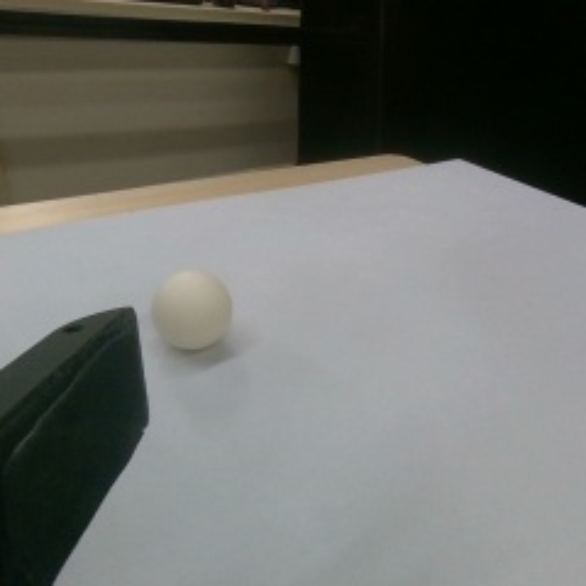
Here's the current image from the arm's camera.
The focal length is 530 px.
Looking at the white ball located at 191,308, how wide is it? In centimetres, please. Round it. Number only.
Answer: 4
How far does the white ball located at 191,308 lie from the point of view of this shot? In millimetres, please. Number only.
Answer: 254
